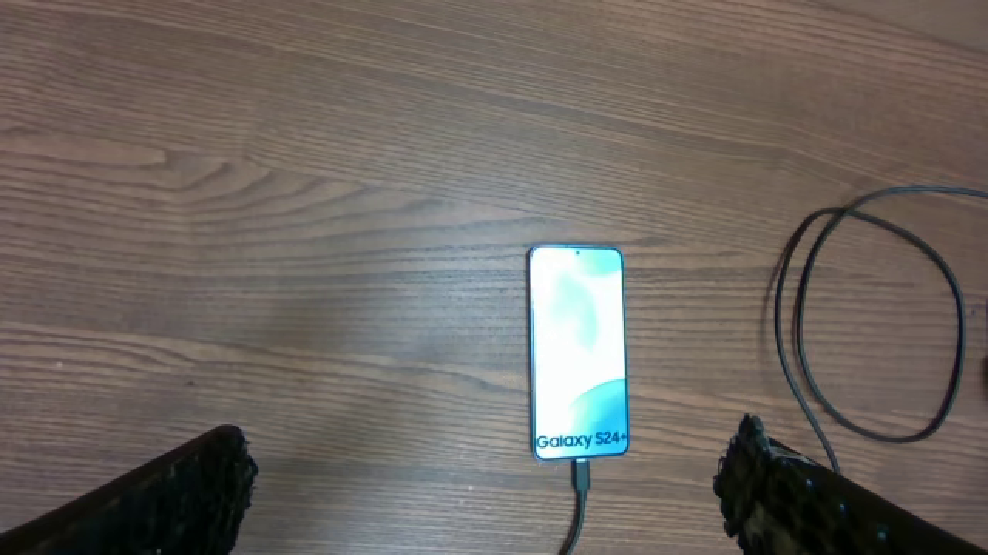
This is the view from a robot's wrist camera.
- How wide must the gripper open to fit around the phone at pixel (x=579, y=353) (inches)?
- Maybe 2.9 inches.
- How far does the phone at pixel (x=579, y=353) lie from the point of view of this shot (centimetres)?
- Estimated at 37.4 centimetres.
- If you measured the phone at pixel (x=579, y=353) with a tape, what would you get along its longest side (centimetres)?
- It's about 15.6 centimetres long.
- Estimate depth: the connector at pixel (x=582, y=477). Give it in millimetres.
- 366 millimetres from the camera.
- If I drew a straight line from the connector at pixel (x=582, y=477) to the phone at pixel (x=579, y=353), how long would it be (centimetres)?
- My estimate is 9.0 centimetres.
